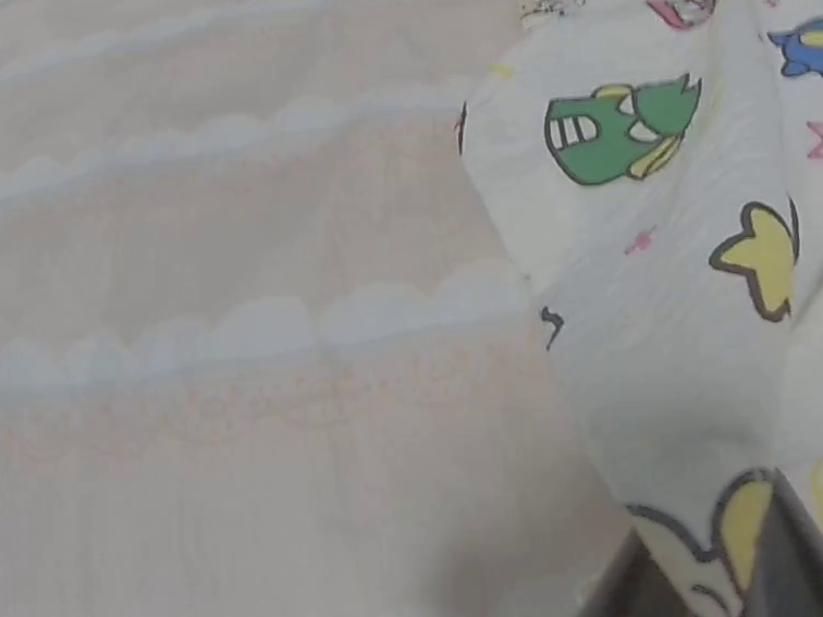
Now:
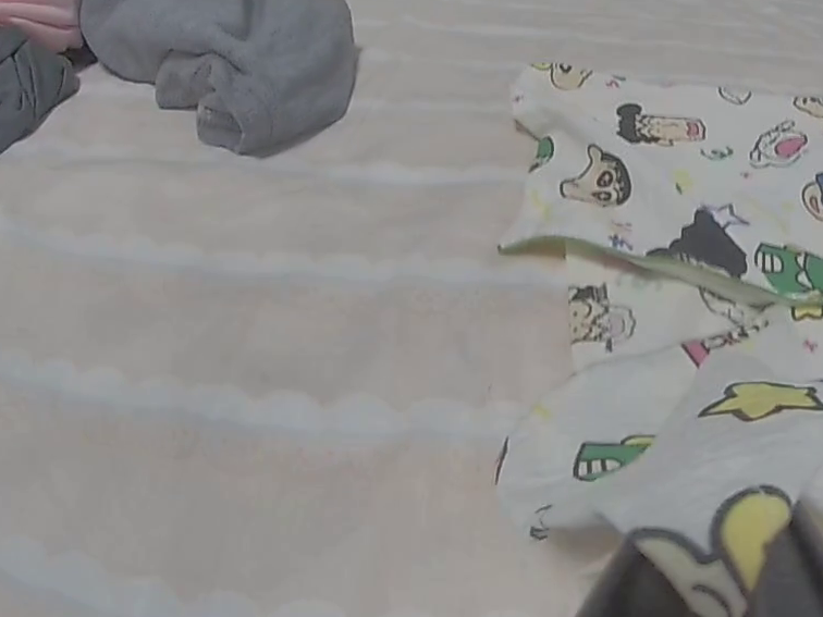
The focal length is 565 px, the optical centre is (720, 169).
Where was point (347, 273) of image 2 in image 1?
[276, 6]
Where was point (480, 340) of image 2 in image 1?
[424, 29]
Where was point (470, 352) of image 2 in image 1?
[415, 40]
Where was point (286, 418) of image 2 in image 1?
[225, 139]
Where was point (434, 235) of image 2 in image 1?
out of view
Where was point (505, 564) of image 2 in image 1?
[475, 215]
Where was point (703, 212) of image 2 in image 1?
out of view
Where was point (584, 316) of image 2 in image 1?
out of view
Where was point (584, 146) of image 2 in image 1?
out of view
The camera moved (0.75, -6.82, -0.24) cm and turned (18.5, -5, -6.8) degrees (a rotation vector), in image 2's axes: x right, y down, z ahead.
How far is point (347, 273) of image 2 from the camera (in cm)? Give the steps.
In image 1: (276, 6)
Lens distortion: too large to triangulate
Depth by eye: about 22.6 cm
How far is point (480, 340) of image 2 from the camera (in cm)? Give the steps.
In image 1: (424, 29)
Lens distortion: too large to triangulate
Depth by eye: about 21.5 cm
